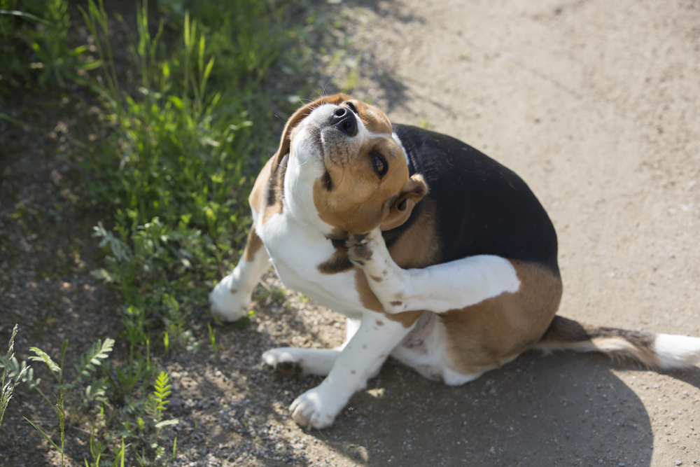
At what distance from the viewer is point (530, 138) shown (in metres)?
5.30

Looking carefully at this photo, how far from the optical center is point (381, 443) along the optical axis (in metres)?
3.09

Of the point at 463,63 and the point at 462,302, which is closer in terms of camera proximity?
the point at 462,302

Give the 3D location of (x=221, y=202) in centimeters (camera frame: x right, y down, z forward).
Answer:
(-103, -25, 430)

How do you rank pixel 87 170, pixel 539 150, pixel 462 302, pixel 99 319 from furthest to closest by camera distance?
pixel 539 150
pixel 87 170
pixel 99 319
pixel 462 302

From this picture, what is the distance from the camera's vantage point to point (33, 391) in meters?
3.06

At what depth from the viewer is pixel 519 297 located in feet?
10.1

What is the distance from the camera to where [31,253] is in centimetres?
380

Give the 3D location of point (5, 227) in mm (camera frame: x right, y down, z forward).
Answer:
(-2476, -40, 3859)

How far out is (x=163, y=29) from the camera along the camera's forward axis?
18.0ft

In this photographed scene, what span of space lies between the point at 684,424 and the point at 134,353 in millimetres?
3397

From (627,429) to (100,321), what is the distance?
11.1ft

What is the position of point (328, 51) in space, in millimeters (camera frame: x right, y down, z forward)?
(-236, -2008, 5918)

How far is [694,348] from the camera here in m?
3.22

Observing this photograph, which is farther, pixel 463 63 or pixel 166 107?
pixel 463 63

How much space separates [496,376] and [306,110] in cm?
212

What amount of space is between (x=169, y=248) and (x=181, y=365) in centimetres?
96

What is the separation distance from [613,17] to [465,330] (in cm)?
533

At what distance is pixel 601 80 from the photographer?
587 centimetres

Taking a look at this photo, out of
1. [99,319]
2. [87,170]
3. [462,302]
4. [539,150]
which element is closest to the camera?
[462,302]

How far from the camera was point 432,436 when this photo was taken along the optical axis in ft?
10.3

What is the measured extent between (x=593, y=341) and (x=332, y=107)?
2.25m

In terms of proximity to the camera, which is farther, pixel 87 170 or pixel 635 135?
pixel 635 135
